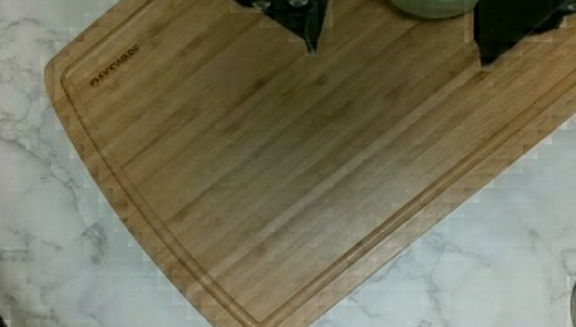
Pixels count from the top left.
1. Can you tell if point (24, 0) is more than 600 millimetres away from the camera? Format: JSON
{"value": false}
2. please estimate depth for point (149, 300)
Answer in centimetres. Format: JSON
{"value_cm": 45.2}
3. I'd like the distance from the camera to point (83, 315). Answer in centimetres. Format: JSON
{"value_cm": 45.7}
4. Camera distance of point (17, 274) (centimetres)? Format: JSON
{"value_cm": 46.4}
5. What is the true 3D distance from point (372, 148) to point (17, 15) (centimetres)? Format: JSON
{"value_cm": 31.8}
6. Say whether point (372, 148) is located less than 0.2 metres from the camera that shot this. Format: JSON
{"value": false}
